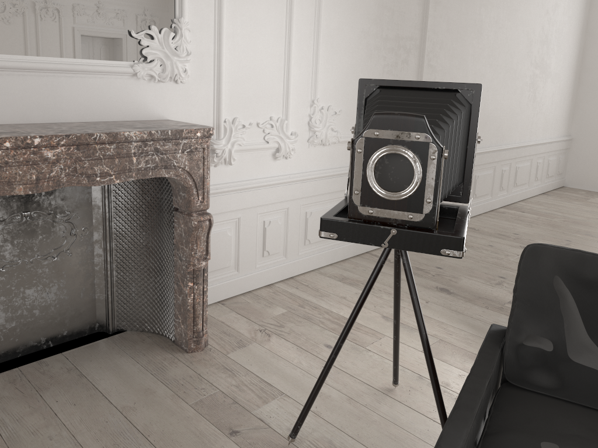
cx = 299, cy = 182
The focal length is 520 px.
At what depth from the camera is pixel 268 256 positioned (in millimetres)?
3784

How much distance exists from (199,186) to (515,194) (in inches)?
214

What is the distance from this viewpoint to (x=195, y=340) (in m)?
2.84

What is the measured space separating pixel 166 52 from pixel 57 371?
1.77 metres

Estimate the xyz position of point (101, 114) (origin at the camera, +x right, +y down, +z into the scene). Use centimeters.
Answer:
(-104, -36, 272)

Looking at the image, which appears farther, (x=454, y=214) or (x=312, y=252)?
(x=312, y=252)

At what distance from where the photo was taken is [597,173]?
794 centimetres

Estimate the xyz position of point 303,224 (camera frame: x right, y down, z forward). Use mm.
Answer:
(38, 322, 4003)

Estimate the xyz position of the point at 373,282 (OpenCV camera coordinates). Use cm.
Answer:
(30, 40, 206)

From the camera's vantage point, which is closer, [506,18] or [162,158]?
[162,158]

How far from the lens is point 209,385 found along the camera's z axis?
2557mm

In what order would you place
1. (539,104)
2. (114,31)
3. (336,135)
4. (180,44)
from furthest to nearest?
(539,104), (336,135), (180,44), (114,31)

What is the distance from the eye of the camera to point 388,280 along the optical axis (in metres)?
4.02

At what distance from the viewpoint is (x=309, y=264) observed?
4.10m

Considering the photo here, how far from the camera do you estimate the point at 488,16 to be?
5548mm

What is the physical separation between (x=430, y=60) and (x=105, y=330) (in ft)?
11.9

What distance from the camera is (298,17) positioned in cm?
359

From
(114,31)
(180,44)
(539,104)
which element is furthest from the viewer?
(539,104)

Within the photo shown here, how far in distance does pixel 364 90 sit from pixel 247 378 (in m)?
1.55

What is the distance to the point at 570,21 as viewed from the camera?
23.9 feet

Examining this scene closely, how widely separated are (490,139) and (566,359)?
4725 millimetres

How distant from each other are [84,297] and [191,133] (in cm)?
119

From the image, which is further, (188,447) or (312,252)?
(312,252)
